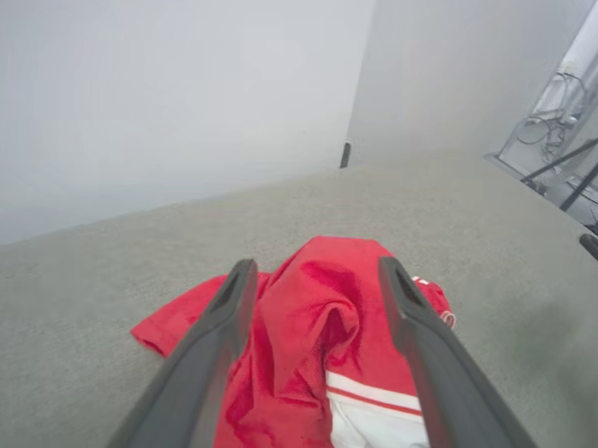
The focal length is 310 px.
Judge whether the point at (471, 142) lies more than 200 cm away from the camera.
Nope.

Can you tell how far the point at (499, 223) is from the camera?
46.4 cm.

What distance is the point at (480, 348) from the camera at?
30.7 cm.

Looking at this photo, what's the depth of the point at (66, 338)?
28.6 cm.

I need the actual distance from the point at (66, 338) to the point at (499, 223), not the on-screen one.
57.6 cm.

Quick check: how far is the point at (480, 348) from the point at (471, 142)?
109.3 cm.

